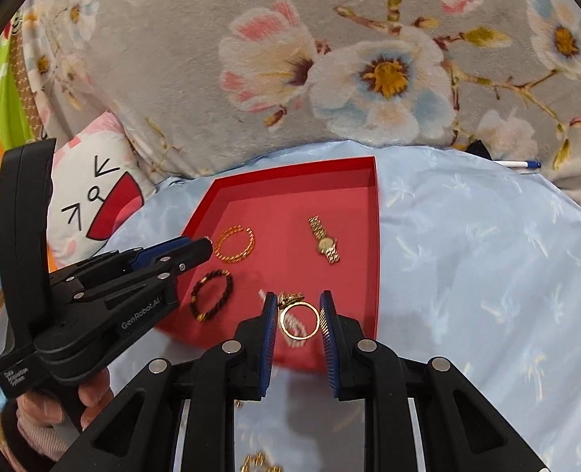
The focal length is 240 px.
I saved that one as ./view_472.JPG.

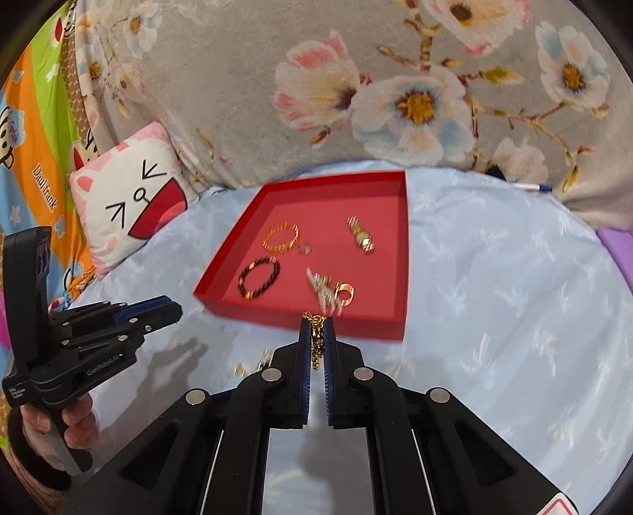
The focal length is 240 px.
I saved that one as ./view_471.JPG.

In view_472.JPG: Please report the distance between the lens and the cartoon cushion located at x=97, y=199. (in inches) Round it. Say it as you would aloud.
Eighteen inches

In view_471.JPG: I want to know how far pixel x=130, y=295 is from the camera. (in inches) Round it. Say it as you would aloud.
Fifteen inches

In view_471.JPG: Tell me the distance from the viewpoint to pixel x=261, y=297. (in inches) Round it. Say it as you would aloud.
Twelve inches

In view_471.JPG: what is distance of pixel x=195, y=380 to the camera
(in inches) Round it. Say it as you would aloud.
Nine inches

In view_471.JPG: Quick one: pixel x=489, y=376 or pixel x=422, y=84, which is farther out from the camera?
Pixel x=422, y=84

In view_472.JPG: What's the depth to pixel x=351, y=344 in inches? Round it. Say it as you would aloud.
Three inches

